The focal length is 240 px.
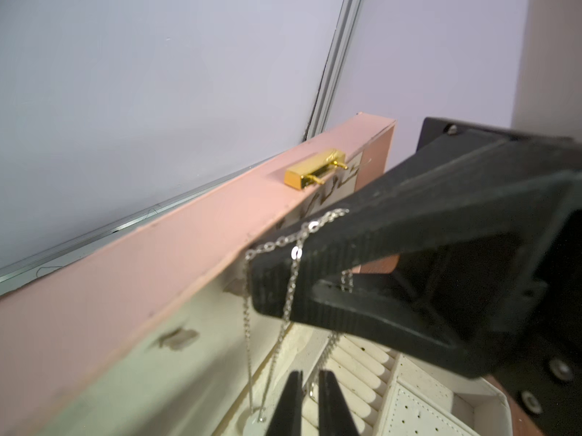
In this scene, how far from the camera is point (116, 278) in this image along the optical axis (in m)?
0.06

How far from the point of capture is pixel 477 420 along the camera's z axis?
0.22 metres

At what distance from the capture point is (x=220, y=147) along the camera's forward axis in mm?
459

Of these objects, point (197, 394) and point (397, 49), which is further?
point (397, 49)

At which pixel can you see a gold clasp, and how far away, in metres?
(314, 171), 0.098 metres

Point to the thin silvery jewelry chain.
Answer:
[296,251]

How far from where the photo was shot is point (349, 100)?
0.59 metres

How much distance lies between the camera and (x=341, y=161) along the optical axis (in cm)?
11.4

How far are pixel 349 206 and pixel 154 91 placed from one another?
355 mm

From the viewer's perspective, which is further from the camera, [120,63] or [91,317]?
[120,63]

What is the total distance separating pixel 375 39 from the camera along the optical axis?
514 mm

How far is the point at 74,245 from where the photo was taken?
33.1 cm

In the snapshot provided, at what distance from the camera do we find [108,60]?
280mm

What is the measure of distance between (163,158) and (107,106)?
93 millimetres

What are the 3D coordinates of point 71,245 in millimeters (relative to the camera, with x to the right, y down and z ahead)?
(-280, 34, 331)

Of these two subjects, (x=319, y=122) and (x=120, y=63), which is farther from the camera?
(x=319, y=122)

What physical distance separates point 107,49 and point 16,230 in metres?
0.21

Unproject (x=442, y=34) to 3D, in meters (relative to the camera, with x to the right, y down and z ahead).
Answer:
(0.278, -0.313, 0.447)

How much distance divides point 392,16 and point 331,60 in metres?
0.14
